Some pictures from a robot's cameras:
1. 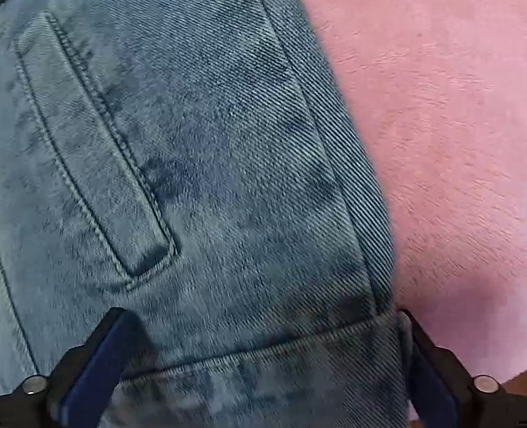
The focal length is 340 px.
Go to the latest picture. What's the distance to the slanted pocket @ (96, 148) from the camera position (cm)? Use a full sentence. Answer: In camera coordinates, the slanted pocket @ (96, 148) has a depth of 11.6cm.
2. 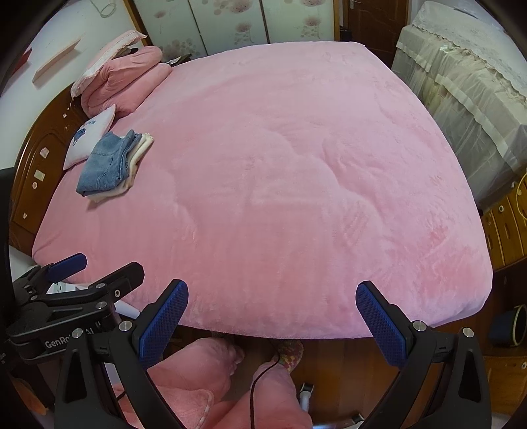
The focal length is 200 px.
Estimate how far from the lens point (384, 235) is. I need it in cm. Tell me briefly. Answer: The distance between the lens and point (384, 235) is 50.0cm.
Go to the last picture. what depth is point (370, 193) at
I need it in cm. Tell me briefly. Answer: The z-distance from the camera to point (370, 193) is 56.5cm.
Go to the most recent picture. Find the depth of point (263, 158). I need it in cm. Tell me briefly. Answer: The depth of point (263, 158) is 68.9cm.
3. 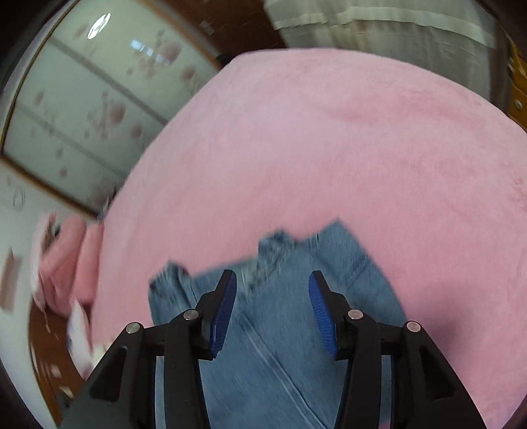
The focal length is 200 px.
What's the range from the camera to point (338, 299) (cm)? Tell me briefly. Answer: Point (338, 299) lies at roughly 8.8cm from the camera.
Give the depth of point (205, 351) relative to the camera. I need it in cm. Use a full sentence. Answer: The distance from the camera to point (205, 351) comes out to 6.4cm.
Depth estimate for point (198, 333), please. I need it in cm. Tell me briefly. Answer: Looking through the camera, point (198, 333) is about 7.1cm away.
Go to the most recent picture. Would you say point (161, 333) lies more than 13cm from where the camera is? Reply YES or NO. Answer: NO
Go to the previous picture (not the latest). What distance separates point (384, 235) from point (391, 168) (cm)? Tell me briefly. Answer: The distance separating point (384, 235) and point (391, 168) is roughly 27.2cm.
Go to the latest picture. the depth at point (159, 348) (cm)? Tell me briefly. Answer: Point (159, 348) lies at roughly 6.2cm from the camera.
